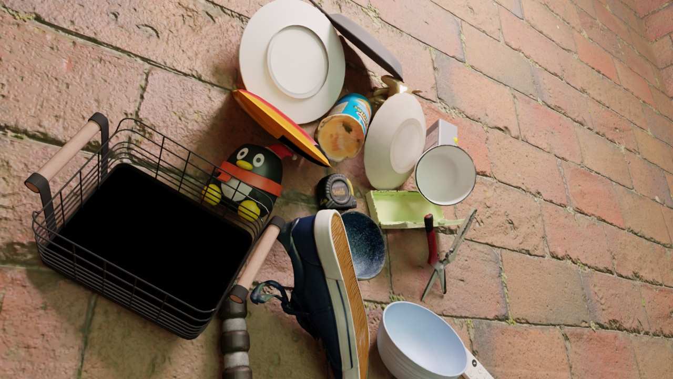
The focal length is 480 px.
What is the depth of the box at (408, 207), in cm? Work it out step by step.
Endpoints: (372, 219), (464, 219)
True size ≈ 17.3 cm
Size in pixels = 464 - 372 = 92 px
Depth = focal length * true size / size in pixels = 480 * 17.3 / 92 = 90.3 cm
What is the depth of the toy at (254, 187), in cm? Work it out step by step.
Endpoints: (278, 143), (244, 219)
True size ≈ 12.0 cm
Size in pixels = sqrt((278 - 244)^2 + (219 - 143)^2) = 83 px
Depth = focal length * true size / size in pixels = 480 * 12.0 / 83 = 69.4 cm
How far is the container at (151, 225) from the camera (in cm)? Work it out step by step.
Endpoints: (26, 178), (230, 291)
True size ≈ 26.9 cm
Size in pixels = sqrt((230 - 26)^2 + (291 - 178)^2) = 233 px
Depth = focal length * true size / size in pixels = 480 * 26.9 / 233 = 55.4 cm
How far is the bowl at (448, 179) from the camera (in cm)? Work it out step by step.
Endpoints: (414, 175), (476, 175)
True size ≈ 11.8 cm
Size in pixels = 476 - 414 = 62 px
Depth = focal length * true size / size in pixels = 480 * 11.8 / 62 = 91.4 cm
